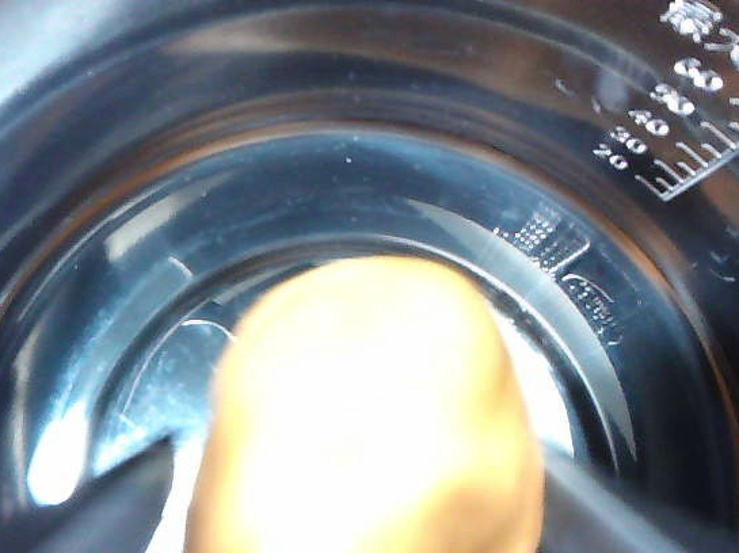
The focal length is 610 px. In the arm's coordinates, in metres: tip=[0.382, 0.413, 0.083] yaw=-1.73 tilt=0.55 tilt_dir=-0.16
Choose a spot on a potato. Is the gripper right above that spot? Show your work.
Potato: pixel (362, 468)
Spot straight below the gripper: (351, 441)
Error right in the image ≈ 0.002 m
Error up in the image ≈ -0.004 m
Image right, in the arm's axes = (cos(yaw), sin(yaw)) = (cos(-1.73), sin(-1.73)) = (-0.159, -0.987)
Image up, in the arm's axes = (-sin(yaw), cos(yaw)) = (0.987, -0.159)
Move = error right × image right + error up × image up = 0.002 × (-0.159, -0.987) + (-0.004) × (0.987, -0.159) = (-0.004, -0.001) m
Target = tip + move = (0.382, 0.413) + (-0.004, -0.001) = (0.378, 0.412) m
Length of the move = √((-0.004)² + (-0.001)²) = 0.004 m
Lined up (within 0.02 m)? 0.004 < 0.02, so yes
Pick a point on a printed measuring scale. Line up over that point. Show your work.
Printed measuring scale: pixel (701, 95)
Spot straight below the gripper: (351, 441)
Error right in the image ≈ 0.057 m
Error up in the image ≈ 0.058 m
Image right, in the arm's axes = (cos(yaw), sin(yaw)) = (cos(-1.73), sin(-1.73)) = (-0.159, -0.987)
Image up, in the arm's axes = (-sin(yaw), cos(yaw)) = (0.987, -0.159)
Move = error right × image right + error up × image up = 0.057 × (-0.159, -0.987) + 0.058 × (0.987, -0.159) = (0.048, -0.065) m
Target = tip + move = (0.382, 0.413) + (0.048, -0.065) = (0.430, 0.348) m
Length of the move = √(0.048² + (-0.065)²) = 0.081 m
Lined up already (within 0.02 m)? 0.081 ≥ 0.02, so no
